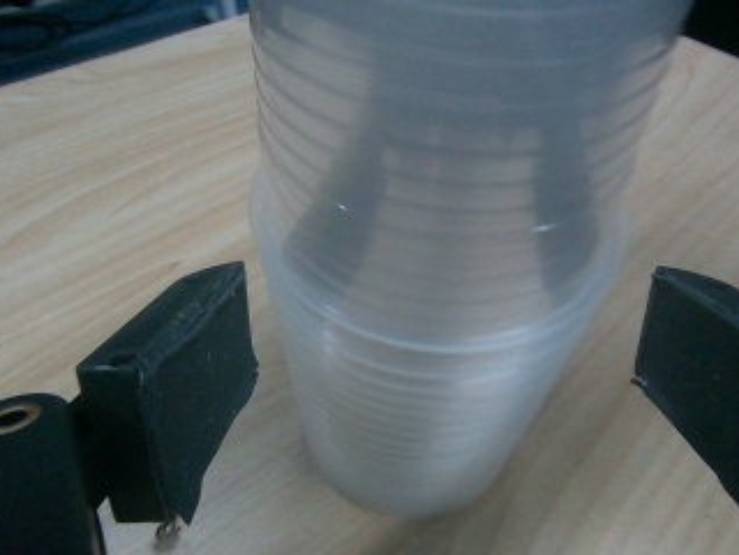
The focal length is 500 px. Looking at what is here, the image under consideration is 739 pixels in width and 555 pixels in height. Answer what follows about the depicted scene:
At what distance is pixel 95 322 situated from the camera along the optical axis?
7.86 inches

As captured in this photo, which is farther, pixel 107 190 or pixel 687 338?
pixel 107 190

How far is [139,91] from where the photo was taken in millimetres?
305

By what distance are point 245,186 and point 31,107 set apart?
146 millimetres

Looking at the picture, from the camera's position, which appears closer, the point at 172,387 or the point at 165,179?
the point at 172,387

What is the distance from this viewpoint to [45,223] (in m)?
0.235

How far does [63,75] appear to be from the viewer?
0.316 metres

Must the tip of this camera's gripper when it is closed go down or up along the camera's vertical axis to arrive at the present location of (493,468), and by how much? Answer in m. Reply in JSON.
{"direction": "down", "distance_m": 0.049}

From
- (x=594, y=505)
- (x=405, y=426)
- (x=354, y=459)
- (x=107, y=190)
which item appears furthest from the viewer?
(x=107, y=190)

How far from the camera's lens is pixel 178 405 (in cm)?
7.4

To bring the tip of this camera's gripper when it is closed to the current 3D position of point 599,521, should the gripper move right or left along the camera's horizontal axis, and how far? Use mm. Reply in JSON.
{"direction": "right", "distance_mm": 55}

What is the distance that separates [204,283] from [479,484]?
0.333ft

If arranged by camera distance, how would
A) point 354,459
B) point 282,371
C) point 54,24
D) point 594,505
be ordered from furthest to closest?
point 54,24 → point 282,371 → point 594,505 → point 354,459

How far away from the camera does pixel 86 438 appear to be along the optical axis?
66mm

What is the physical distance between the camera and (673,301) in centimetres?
8.7

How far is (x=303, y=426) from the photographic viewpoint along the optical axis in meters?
0.162

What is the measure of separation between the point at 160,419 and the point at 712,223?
0.855 ft

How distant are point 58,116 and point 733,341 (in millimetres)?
329

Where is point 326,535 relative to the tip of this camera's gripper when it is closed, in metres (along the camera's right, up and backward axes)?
(-0.029, -0.069, -0.037)

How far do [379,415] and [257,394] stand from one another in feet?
0.276

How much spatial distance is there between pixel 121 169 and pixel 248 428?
16.0 centimetres

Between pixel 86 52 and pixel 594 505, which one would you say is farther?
pixel 86 52

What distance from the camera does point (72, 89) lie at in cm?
30.6

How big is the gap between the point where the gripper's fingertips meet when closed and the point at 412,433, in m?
0.028

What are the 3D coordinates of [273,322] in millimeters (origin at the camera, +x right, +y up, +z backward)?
(-37, -18, -198)

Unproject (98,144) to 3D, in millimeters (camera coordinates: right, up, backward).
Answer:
(-143, 70, -272)

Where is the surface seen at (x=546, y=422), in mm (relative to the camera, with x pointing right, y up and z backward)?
(62, -51, -171)
